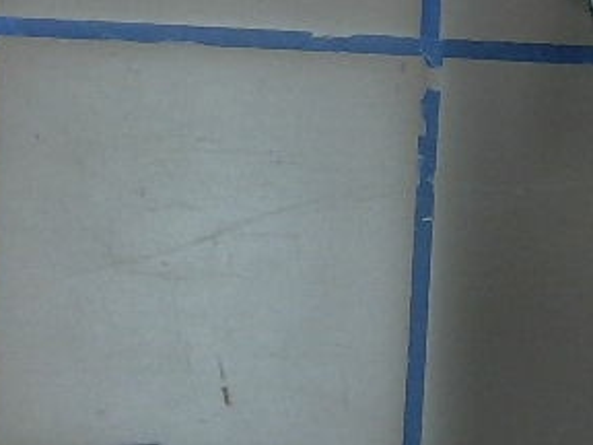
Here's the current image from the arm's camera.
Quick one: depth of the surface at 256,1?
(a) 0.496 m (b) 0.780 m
a
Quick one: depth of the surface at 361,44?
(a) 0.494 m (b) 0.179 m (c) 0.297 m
a
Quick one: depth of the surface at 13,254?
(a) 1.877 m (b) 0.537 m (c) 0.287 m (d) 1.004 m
b
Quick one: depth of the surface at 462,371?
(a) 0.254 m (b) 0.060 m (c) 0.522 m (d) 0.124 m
c
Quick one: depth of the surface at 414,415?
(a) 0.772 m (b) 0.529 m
b
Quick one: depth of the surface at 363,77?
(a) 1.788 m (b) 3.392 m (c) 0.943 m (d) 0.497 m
d
